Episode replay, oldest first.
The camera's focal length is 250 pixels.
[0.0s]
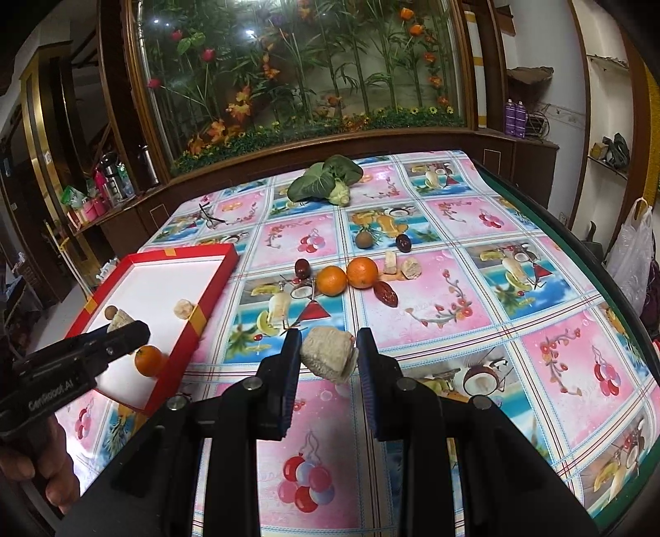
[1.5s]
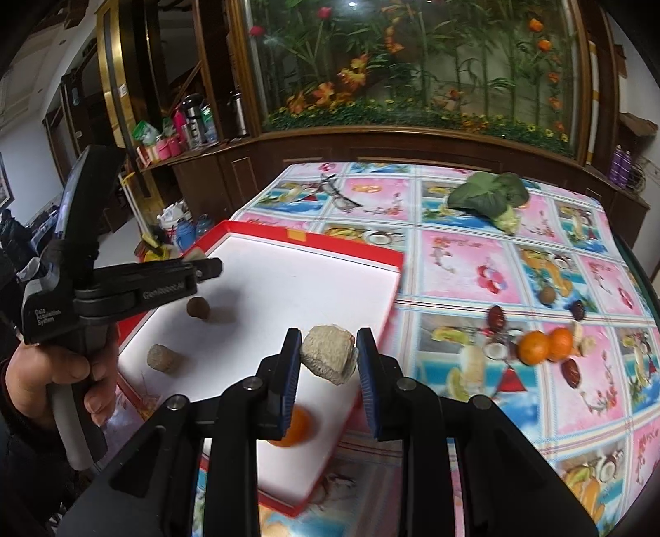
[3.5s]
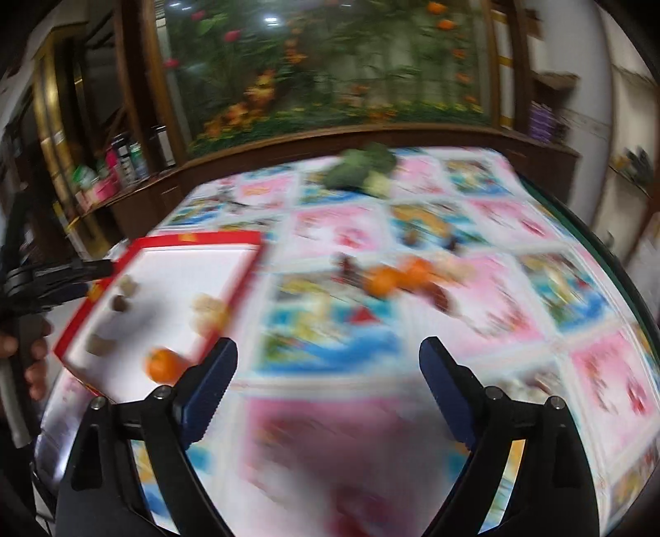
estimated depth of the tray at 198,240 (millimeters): 327
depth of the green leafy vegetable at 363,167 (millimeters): 373
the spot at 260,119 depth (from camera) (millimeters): 1057
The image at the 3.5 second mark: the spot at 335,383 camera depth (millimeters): 173
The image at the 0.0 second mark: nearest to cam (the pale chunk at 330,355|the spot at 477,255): pale chunk at 330,355
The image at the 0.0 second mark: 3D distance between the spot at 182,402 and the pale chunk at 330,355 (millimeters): 58
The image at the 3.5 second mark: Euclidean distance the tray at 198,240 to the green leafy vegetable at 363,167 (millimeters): 271
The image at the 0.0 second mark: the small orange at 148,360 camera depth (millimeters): 189
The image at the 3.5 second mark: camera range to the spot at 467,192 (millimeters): 375
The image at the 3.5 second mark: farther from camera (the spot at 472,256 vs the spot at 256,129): spot at 256,129
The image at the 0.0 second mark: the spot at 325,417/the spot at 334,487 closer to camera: spot at 334,487
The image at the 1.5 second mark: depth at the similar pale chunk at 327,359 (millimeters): 97
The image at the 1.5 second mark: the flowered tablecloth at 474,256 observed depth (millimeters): 273
